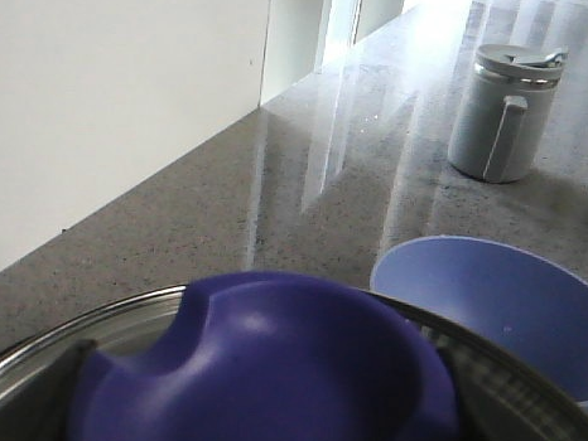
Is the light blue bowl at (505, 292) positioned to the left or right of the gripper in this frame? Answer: right
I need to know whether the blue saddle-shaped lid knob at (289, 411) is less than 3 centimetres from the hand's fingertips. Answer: yes
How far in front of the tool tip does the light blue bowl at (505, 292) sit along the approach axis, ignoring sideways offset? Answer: 0.279 metres
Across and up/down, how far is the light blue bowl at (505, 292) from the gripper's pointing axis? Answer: right by 0.172 metres, down by 0.130 metres
